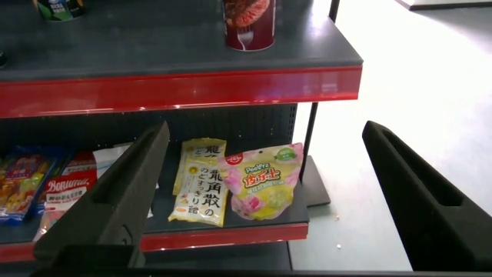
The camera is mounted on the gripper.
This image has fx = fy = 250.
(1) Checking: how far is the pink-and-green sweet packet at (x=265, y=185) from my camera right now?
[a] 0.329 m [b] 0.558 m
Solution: b
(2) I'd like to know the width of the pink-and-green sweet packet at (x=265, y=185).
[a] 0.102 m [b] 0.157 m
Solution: b
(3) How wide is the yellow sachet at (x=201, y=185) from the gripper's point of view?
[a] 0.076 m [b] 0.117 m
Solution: b
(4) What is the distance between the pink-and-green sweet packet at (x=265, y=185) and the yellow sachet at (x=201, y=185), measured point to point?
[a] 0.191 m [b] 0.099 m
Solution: a
